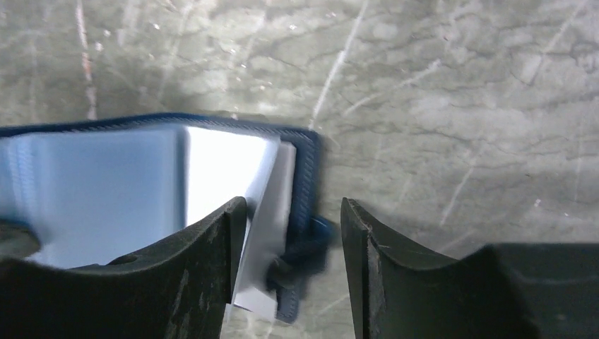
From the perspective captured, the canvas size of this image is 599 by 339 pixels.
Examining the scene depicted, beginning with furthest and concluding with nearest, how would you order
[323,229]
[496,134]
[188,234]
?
1. [323,229]
2. [496,134]
3. [188,234]

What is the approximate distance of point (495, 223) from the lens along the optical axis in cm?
14.3

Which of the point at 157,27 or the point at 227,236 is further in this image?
the point at 157,27

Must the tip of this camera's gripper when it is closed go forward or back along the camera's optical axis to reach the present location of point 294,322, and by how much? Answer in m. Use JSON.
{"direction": "forward", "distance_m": 0.031}

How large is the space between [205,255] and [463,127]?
0.386ft

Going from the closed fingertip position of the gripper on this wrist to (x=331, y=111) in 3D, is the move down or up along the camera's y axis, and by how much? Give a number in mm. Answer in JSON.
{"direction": "up", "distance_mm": 45}

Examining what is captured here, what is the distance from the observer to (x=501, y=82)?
0.419ft

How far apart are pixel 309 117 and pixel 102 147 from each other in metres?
0.088

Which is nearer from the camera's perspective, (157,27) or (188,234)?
(188,234)

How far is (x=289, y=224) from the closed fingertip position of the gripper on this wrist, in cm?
1.2

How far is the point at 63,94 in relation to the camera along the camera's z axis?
0.170 m

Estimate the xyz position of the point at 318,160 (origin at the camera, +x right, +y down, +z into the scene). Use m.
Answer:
(0.007, -0.004, 0.152)

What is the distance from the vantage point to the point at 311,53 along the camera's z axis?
0.139m

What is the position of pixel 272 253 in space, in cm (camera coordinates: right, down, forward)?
(-1.7, 4.3, 15.6)

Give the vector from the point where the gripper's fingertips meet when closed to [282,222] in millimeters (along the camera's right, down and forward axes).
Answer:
(-5, 8, 3)

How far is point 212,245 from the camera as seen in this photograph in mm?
96

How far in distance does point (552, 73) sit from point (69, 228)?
206 mm

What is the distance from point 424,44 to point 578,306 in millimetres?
122

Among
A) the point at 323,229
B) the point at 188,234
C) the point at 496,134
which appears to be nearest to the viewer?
the point at 188,234

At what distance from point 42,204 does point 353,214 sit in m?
0.118

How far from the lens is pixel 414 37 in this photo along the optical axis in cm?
13.0

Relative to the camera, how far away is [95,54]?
160mm

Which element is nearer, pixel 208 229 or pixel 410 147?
pixel 208 229

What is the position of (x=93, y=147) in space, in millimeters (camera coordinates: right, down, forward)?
(-83, -8, 119)

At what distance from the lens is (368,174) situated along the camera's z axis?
0.488ft

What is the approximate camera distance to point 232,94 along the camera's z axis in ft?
0.497

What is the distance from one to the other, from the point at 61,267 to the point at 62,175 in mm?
40
